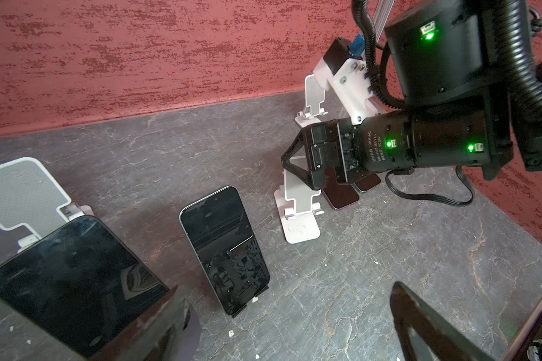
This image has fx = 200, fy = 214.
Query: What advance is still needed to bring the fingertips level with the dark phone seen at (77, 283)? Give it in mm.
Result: About 53 millimetres
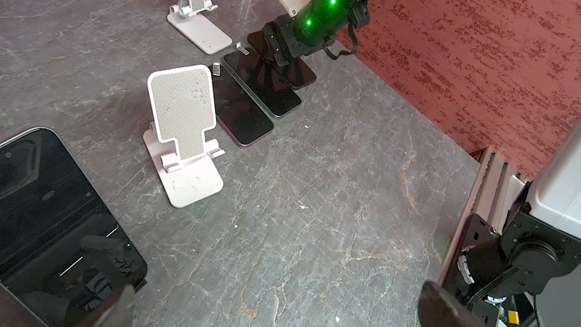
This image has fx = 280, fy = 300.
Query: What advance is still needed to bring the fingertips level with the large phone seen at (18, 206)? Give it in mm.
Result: About 79 millimetres
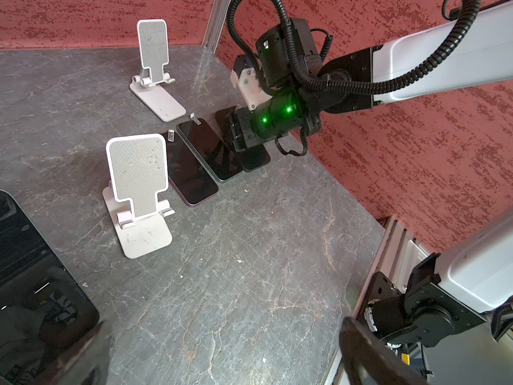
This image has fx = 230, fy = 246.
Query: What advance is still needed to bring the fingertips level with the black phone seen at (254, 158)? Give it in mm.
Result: About 413 millimetres
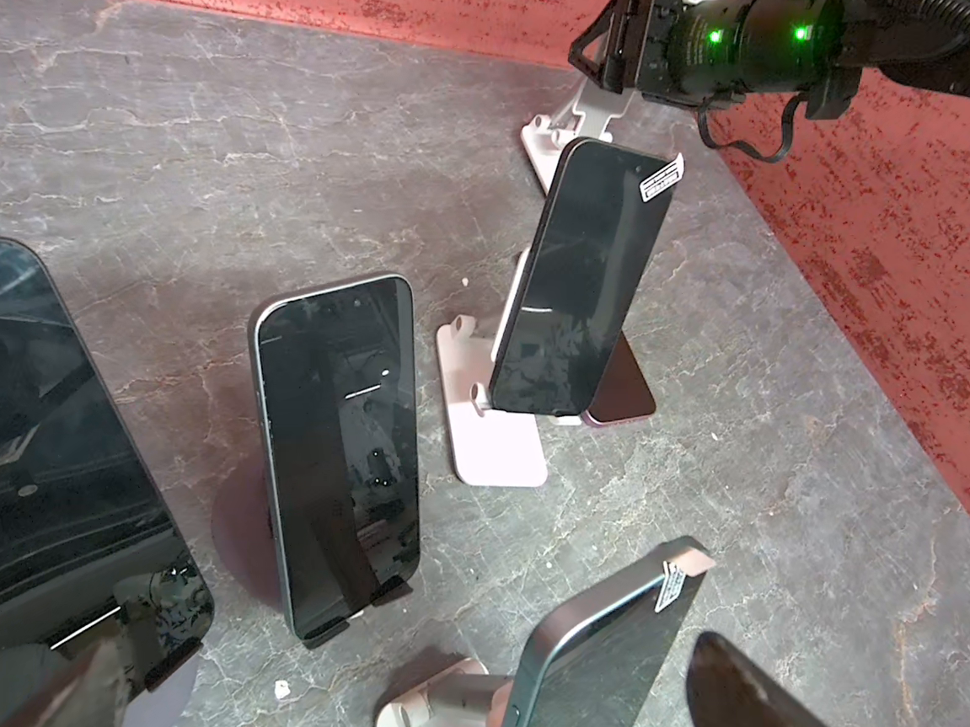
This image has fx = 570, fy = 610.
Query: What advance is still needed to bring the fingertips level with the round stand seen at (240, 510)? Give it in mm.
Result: About 168 millimetres
